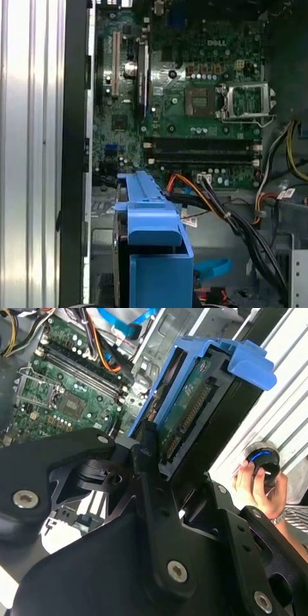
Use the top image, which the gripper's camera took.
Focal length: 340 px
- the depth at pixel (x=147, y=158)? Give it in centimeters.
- 45.1cm
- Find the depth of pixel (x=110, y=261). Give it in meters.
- 0.465m
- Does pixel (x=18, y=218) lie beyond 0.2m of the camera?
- Yes
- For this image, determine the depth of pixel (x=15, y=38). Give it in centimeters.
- 46.9cm
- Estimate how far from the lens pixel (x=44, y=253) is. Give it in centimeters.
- 46.3cm
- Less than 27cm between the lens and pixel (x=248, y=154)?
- No
